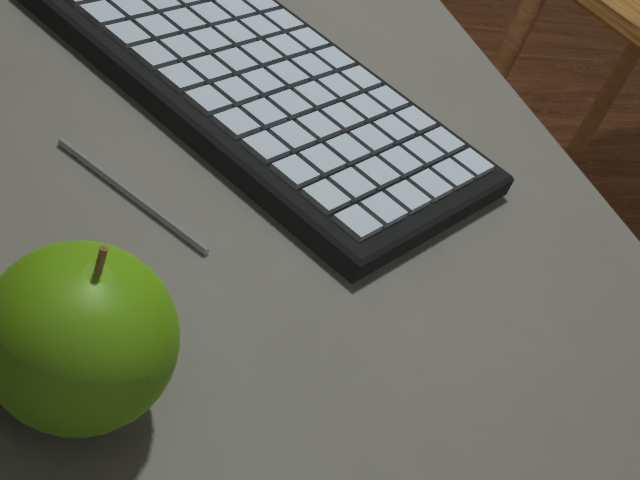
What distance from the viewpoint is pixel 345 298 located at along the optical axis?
17.29 inches

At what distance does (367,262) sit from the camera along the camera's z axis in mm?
442

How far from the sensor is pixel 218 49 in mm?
525

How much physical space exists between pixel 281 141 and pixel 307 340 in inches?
4.34

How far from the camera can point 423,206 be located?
48.1 cm

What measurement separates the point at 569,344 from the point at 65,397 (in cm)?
24.1

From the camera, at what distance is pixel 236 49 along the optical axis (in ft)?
1.733

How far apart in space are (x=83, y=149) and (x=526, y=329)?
208 mm

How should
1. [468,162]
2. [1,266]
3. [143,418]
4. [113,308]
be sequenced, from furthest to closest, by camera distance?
[468,162] → [1,266] → [143,418] → [113,308]

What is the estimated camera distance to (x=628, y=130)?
6.832ft

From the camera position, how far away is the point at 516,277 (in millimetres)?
489

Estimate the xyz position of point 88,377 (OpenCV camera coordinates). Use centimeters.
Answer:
(-6.8, 4.0, 30.9)

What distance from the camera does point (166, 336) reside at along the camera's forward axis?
326mm

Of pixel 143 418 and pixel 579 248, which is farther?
pixel 579 248

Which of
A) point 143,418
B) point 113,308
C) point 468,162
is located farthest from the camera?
point 468,162

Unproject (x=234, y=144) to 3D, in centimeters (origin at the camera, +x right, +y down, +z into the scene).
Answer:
(-3.8, -4.3, 47.1)

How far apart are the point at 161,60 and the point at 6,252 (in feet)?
0.467

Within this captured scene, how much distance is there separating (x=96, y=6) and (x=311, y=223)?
0.539ft

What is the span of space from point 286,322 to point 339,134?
12.4 centimetres

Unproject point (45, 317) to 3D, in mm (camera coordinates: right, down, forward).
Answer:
(-80, 23, 308)

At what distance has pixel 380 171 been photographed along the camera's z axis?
1.600 feet

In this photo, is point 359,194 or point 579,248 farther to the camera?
point 579,248

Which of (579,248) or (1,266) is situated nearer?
(1,266)
